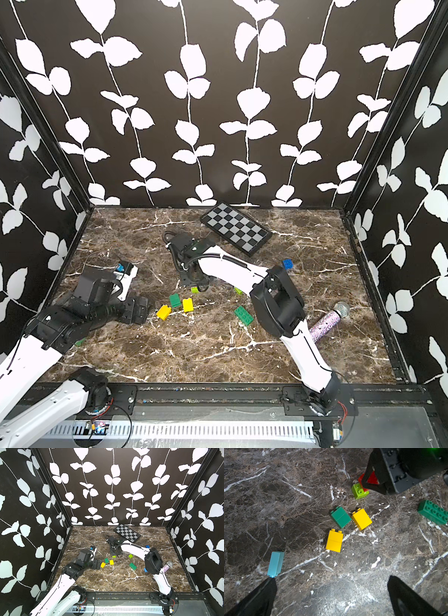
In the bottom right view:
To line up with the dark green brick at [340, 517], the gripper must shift right.
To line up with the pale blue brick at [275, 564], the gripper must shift left.
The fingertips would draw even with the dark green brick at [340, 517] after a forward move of 0.174 meters.
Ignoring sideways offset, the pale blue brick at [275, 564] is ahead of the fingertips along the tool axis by 0.091 meters.
